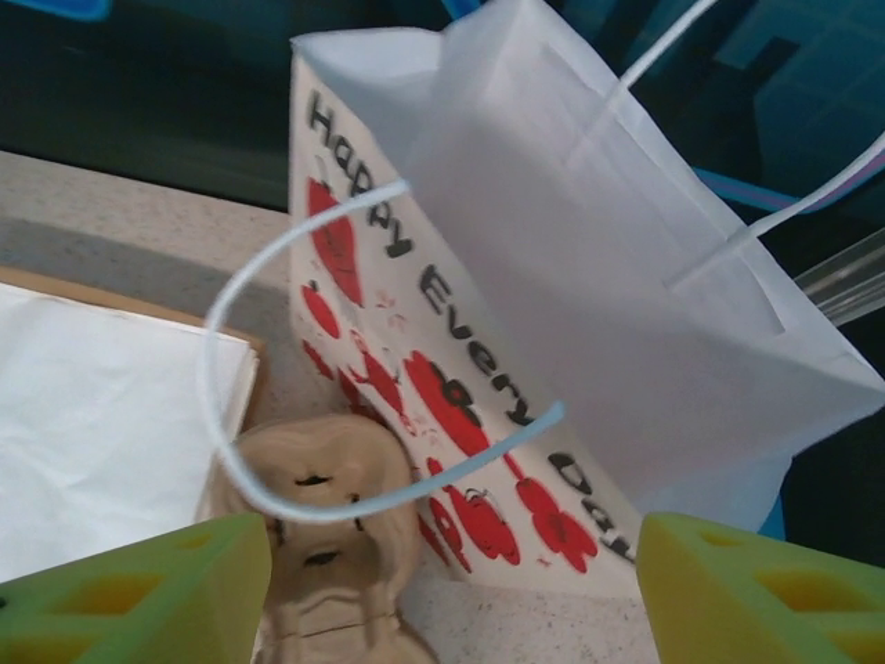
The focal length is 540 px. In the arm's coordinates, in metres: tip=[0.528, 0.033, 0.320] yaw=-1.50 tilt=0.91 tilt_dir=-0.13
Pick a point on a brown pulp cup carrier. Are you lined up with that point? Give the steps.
Brown pulp cup carrier: pixel (339, 577)
Where the gripper would land if lowered vertically: (348, 570)
Error right in the image ≈ -0.004 m
Error up in the image ≈ -0.004 m
Image right, in the arm's axes = (cos(yaw), sin(yaw)) = (cos(-1.50), sin(-1.50)) = (0.071, -0.997)
Image up, in the arm's axes = (-sin(yaw), cos(yaw)) = (0.997, 0.071)
Move = error right · image right + error up · image up = -0.004 · (0.071, -0.997) + (-0.004) · (0.997, 0.071) = (-0.004, 0.004) m
Target = tip + move = (0.528, 0.033) + (-0.004, 0.004) = (0.524, 0.037) m
Length of the move = √((-0.004)² + 0.004²) = 0.006 m
Lined up (within 0.02 m)? 0.006 < 0.02, so yes
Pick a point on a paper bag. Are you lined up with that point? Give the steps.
Paper bag: pixel (499, 97)
Where the gripper would land if lowered vertically: (348, 570)
Error right in the image ≈ 0.034 m
Error up in the image ≈ 0.171 m
Image right, in the arm's axes = (cos(yaw), sin(yaw)) = (cos(-1.50), sin(-1.50)) = (0.071, -0.997)
Image up, in the arm's axes = (-sin(yaw), cos(yaw)) = (0.997, 0.071)
Move = error right · image right + error up · image up = 0.034 · (0.071, -0.997) + 0.171 · (0.997, 0.071) = (0.173, -0.022) m
Target = tip + move = (0.528, 0.033) + (0.173, -0.022) = (0.701, 0.011) m
Length of the move = √(0.173² + (-0.022)²) = 0.174 m
Lined up (within 0.02 m)? 0.174 ≥ 0.02, so no
